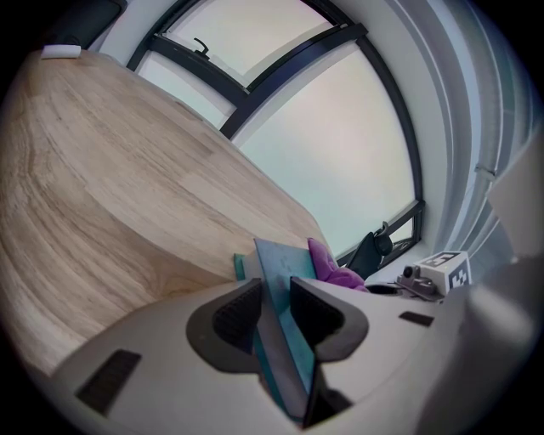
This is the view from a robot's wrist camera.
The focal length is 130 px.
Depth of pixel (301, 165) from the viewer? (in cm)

79.1 cm

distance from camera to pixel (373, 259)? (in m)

0.773 m

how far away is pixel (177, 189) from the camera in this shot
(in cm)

11.8 cm

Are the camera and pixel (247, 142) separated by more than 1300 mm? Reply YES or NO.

NO

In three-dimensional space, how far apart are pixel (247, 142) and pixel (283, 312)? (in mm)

821 mm

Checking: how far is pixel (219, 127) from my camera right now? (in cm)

59.7 cm

